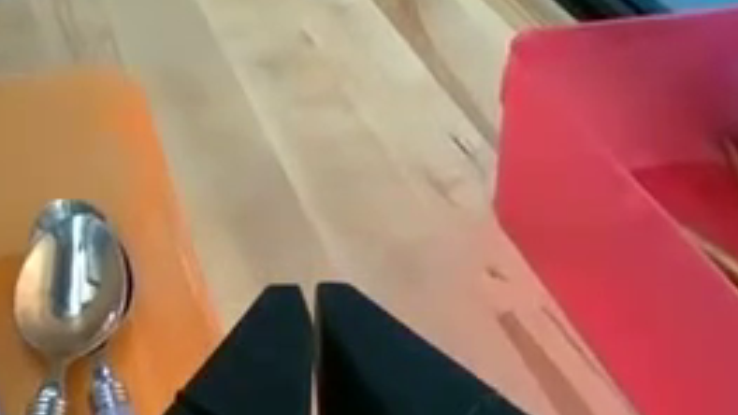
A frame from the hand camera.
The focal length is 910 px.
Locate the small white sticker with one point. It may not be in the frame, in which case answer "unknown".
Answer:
unknown
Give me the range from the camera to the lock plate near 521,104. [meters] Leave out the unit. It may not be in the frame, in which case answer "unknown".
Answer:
unknown
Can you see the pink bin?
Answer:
yes
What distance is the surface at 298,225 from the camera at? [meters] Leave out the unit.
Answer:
0.334
